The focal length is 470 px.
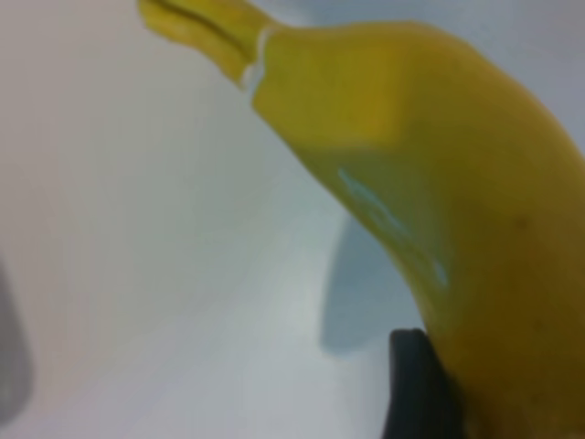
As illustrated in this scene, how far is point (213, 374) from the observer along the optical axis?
0.239 metres

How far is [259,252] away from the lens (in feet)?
0.740

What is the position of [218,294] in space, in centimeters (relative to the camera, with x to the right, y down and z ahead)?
(-3.8, 4.2, 23.1)

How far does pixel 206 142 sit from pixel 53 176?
2.94 inches

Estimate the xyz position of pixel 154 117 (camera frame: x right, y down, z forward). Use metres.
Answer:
(-0.064, -0.042, 0.216)

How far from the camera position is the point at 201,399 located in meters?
0.241

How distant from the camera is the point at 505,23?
0.203 metres

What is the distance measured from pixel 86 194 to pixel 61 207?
0.014 meters

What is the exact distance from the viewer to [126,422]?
0.246 m

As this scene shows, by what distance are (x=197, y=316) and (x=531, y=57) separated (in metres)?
0.194

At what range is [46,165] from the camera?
22.2 cm

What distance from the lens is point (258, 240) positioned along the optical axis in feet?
0.736

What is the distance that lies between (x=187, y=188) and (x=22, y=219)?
0.270 feet

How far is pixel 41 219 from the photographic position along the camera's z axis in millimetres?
228

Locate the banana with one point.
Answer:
[440,183]
